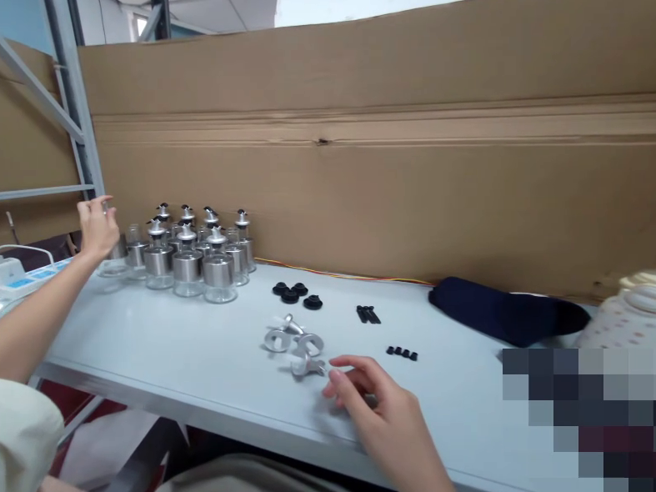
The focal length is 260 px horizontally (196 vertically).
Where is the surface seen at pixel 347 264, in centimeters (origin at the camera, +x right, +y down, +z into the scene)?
(3.4, 5.0, 61.6)

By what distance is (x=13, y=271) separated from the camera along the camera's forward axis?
1.145 ft

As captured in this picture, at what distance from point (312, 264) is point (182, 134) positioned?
0.470m

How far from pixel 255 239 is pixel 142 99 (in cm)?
46.3

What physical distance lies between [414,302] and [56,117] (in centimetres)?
85.6

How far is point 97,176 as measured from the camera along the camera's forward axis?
0.492m

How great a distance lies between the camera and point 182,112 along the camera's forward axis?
44.8 centimetres

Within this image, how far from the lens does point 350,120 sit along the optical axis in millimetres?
484

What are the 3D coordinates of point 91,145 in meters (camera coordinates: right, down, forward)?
(-0.535, -0.305, 0.454)

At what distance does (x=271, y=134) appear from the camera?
1.589ft

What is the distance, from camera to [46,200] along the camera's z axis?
0.426 m

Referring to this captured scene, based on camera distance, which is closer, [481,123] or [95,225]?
[95,225]

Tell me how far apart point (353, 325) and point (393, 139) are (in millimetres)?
422

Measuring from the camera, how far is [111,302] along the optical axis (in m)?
0.393

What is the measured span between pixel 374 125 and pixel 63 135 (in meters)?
0.654

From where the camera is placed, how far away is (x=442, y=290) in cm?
56.2

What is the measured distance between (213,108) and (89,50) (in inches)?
12.00

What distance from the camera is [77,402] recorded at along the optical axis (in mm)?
756

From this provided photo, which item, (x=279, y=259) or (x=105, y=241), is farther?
(x=279, y=259)

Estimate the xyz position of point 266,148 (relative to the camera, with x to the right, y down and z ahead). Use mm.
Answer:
(-119, -257, 496)

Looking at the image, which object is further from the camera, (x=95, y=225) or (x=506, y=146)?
(x=506, y=146)
